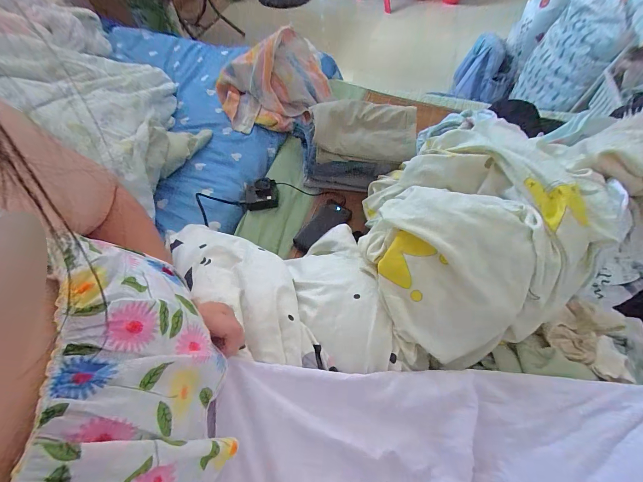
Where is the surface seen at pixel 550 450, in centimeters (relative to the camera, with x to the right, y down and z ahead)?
(26.9, 24.7, 34.3)

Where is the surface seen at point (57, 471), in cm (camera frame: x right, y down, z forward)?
(-14.1, 12.4, 15.6)

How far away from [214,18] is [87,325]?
254.1 cm

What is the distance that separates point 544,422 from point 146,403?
443 mm

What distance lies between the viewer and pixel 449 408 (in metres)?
0.37

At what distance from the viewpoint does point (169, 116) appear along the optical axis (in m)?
0.93

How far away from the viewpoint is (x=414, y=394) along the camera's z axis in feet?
1.23

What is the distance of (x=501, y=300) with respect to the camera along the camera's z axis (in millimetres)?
399

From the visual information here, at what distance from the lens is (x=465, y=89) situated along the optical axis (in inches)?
66.19

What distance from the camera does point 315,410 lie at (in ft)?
1.08

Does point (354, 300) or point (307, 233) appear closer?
point (354, 300)

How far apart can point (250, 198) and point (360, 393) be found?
549 millimetres

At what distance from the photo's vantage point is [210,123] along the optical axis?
3.017ft

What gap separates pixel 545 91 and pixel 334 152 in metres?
1.27

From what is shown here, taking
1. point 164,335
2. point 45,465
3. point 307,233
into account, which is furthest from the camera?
point 307,233

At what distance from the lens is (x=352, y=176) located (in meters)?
0.74

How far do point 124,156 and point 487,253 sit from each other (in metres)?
0.77

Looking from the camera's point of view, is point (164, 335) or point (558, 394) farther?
point (558, 394)

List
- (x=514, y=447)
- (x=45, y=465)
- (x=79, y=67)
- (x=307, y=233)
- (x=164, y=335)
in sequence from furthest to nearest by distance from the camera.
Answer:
(x=79, y=67) → (x=307, y=233) → (x=514, y=447) → (x=164, y=335) → (x=45, y=465)

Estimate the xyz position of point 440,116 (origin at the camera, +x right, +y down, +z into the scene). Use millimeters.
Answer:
(408, -428, 997)

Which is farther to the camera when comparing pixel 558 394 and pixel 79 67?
pixel 79 67

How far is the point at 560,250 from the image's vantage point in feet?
1.36

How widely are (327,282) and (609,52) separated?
1.43 m
